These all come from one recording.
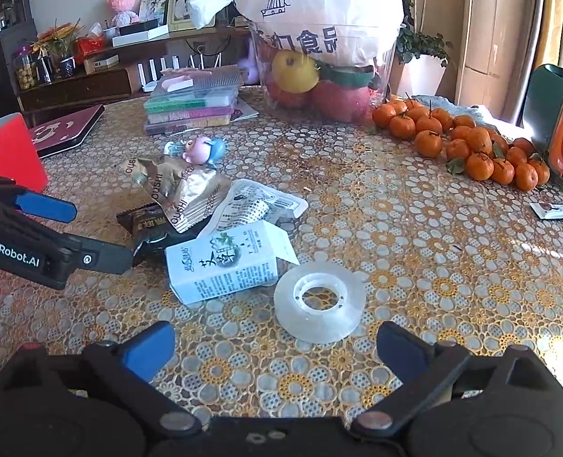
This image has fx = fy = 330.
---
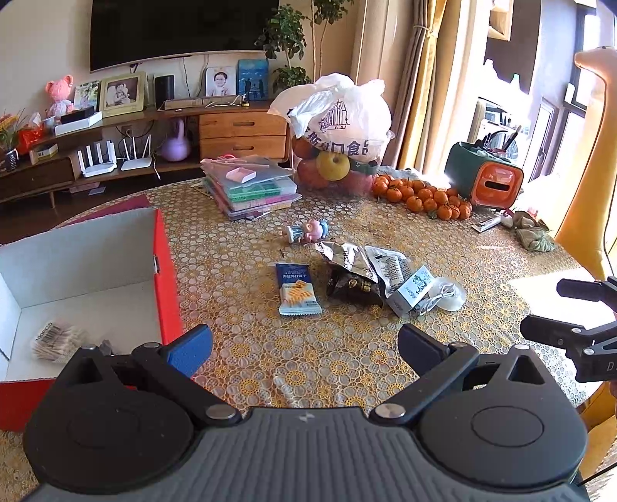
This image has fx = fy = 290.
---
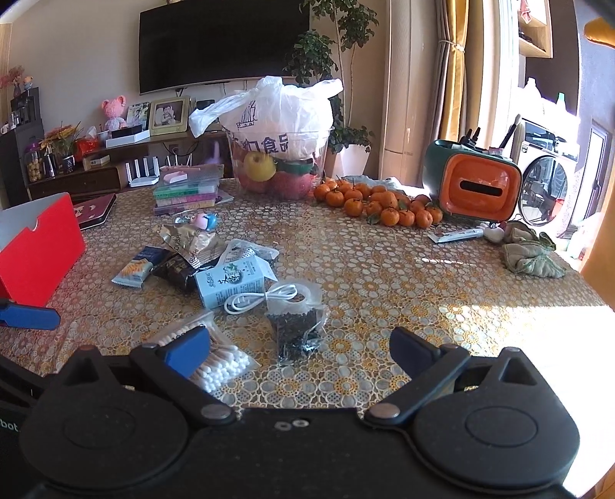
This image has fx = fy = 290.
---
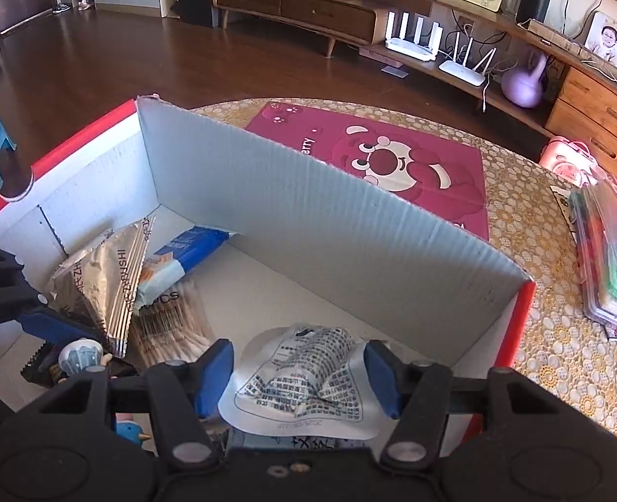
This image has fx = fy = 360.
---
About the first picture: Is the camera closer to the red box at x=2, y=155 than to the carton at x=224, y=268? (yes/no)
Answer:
No
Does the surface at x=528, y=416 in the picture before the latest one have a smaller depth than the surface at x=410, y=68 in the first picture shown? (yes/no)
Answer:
Yes
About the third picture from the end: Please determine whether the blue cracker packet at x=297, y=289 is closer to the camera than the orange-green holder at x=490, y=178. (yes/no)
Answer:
Yes
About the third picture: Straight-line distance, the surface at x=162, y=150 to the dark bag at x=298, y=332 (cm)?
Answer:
192.5
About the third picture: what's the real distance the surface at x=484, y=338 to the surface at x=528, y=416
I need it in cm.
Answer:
25.5
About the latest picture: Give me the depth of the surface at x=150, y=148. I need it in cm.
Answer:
24.9
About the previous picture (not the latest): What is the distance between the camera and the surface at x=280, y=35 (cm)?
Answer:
135.3
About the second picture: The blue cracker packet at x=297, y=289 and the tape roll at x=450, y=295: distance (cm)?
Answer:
21.6
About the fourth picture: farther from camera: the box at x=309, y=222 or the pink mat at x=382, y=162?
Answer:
pink mat
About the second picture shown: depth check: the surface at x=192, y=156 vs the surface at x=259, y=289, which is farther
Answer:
surface at x=192, y=156
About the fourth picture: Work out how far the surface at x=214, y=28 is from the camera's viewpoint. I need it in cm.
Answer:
199.0
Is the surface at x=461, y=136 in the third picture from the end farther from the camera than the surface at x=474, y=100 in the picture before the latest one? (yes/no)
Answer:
Yes
